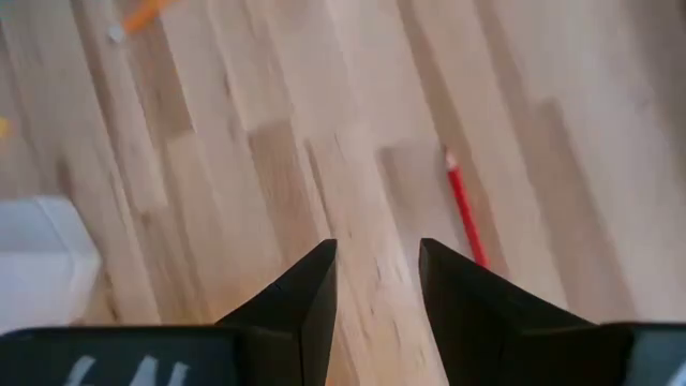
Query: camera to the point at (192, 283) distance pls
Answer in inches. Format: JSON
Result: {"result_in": 11.3}
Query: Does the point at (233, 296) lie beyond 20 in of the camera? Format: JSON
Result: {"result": false}
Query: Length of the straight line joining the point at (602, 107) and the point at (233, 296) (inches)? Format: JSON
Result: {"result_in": 11.2}
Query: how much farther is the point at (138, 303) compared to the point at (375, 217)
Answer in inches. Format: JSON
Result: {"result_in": 2.5}
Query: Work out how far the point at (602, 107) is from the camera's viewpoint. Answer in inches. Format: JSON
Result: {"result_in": 7.8}
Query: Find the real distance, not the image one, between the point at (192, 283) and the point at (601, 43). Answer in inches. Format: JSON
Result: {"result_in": 13.1}
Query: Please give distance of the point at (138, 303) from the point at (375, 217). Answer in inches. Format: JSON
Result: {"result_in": 9.0}
